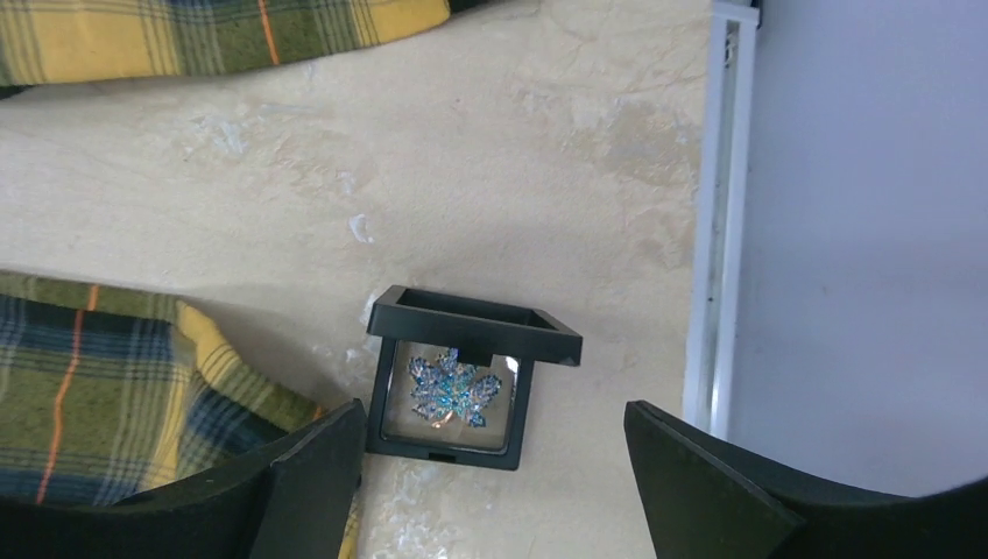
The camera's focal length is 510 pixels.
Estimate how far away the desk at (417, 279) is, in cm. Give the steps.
Real size: about 28.4 cm
Endpoints: (71, 279), (690, 279)
Size in pixels = 690 - 71 = 619 px
Distance = focal length * real size / size in pixels = 510 * 28.4 / 619 = 23.4 cm
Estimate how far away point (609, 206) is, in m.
0.255
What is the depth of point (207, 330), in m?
0.203
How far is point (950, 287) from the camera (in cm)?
18.2
